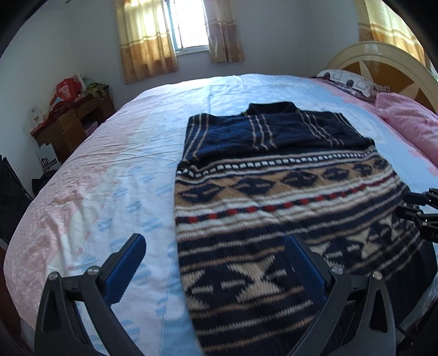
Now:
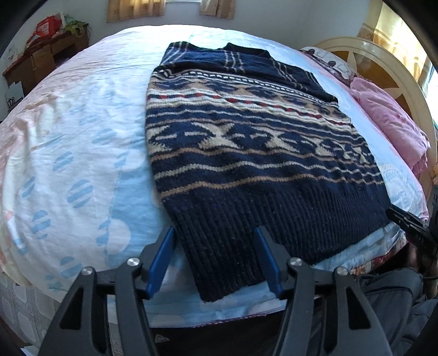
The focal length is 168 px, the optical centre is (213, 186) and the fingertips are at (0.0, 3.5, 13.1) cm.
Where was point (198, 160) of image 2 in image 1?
[236, 317]
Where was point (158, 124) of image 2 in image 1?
[192, 268]
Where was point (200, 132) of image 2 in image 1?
[238, 280]
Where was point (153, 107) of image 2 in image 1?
[184, 240]
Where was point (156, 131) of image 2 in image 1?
[191, 279]
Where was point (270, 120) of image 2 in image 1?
[314, 229]
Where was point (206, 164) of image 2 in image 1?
[245, 319]
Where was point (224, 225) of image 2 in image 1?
out of view
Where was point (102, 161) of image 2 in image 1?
[142, 304]
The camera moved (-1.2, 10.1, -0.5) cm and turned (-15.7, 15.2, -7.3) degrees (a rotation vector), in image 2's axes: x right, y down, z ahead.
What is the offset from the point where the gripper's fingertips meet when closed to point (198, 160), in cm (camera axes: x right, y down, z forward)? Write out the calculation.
In image 1: (236, 317)
Lens distortion: too large to triangulate
Depth ≈ 14.2 cm
Right of the camera = (x − centre x) × depth / focal length = (198 − 213) × 14.2 / 168 = -1.3 cm
Down from the camera = (y − centre y) × depth / focal length = (160 − 186) × 14.2 / 168 = -2.2 cm
Offset = (right, down, depth) − fingertips = (-1.3, -2.2, 14.2) − (0.0, 3.5, 13.1) = (-1.3, -5.7, 1.1) cm
Between the fingers? no
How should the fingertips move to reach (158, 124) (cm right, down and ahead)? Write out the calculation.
In image 1: (192, 268)
Lens distortion: too large to triangulate
Depth ≈ 16.6 cm
Right of the camera ≈ -5.9 cm
Down from the camera ≈ -6.7 cm
Offset = (right, down, depth) − fingertips = (-5.9, -6.7, 16.6) − (0.0, 3.5, 13.1) = (-5.9, -10.2, 3.5) cm
Between the fingers? no
